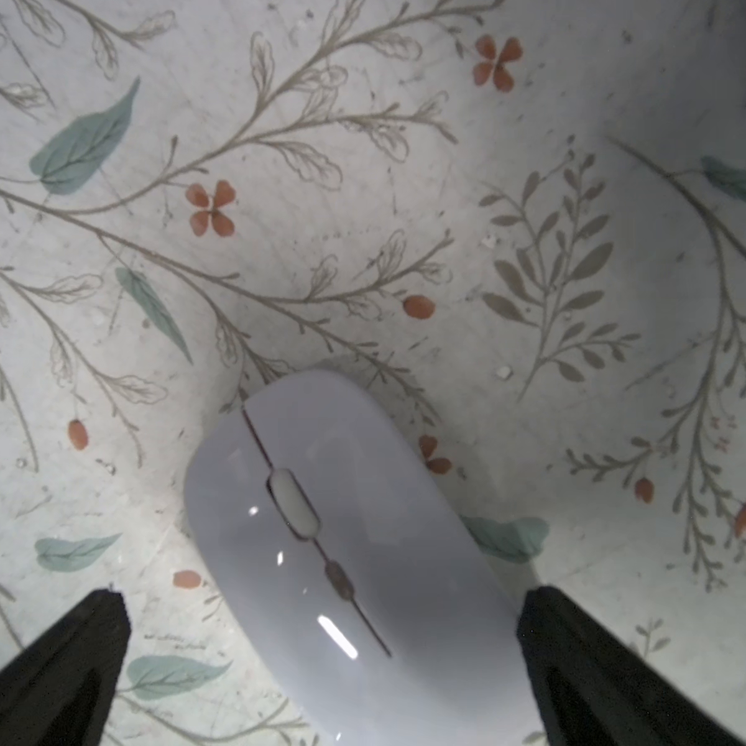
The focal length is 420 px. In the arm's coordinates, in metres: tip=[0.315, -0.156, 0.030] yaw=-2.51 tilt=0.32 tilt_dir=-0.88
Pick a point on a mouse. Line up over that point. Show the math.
Mouse: pixel (373, 610)
Where the gripper would land: (318, 607)
Error right in the picture ≈ 0.012 m
Error up in the picture ≈ 0.003 m
Picture right, in the arm's axes = (cos(yaw), sin(yaw)) = (cos(-2.51), sin(-2.51)) = (-0.807, -0.590)
Picture up, in the arm's axes = (-sin(yaw), cos(yaw)) = (0.590, -0.807)
Move = error right × picture right + error up × picture up = 0.012 × (-0.807, -0.590) + 0.003 × (0.590, -0.807) = (-0.008, -0.010) m
New position = tip + move = (0.315, -0.156) + (-0.008, -0.010) = (0.307, -0.166) m
Length of the move = √((-0.008)² + (-0.010)²) = 0.013 m
Lined up already (within 0.02 m)? 0.013 < 0.02, so yes
